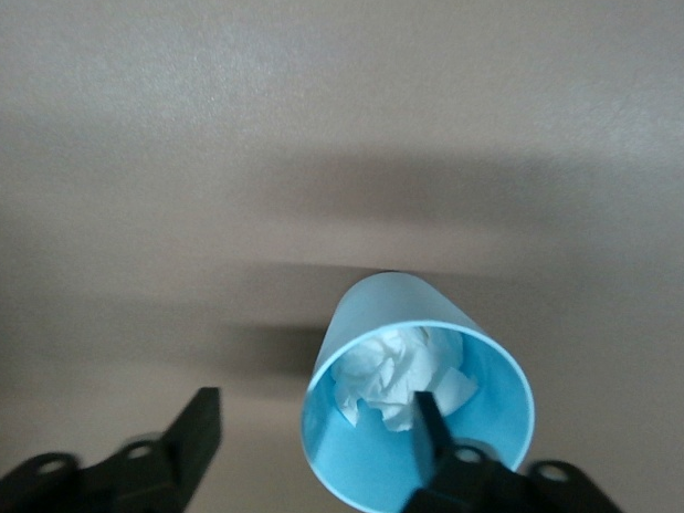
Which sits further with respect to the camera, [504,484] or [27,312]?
[27,312]

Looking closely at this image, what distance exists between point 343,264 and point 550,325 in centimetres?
11.2

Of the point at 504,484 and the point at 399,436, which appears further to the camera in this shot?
the point at 399,436

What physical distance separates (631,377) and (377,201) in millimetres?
169

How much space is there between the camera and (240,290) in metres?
0.213

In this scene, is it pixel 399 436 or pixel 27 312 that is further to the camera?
pixel 27 312

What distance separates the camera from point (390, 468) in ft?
0.548

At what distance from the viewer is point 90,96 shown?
18.7 centimetres

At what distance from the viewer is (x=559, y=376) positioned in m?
0.228

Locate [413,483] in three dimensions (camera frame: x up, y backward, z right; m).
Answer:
(-0.086, -0.160, 0.027)

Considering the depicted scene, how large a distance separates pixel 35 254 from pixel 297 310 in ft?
0.426

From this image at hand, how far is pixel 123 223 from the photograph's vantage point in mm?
203

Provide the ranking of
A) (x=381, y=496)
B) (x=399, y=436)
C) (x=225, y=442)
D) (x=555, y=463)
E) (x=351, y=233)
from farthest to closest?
(x=225, y=442) > (x=351, y=233) > (x=399, y=436) > (x=381, y=496) > (x=555, y=463)

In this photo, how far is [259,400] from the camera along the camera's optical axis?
0.230 metres

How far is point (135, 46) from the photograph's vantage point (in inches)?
7.16

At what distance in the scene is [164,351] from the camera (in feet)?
0.727

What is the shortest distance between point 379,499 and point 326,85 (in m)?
0.167

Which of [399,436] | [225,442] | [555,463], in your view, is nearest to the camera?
[555,463]

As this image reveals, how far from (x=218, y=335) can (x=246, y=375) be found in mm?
27

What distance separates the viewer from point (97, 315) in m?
0.216

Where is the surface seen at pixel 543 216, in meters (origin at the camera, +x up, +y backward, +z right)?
(0.019, -0.204, 0.096)

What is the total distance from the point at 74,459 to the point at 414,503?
0.271 ft

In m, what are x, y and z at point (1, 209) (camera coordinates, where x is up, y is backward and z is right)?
(0.022, -0.201, -0.160)
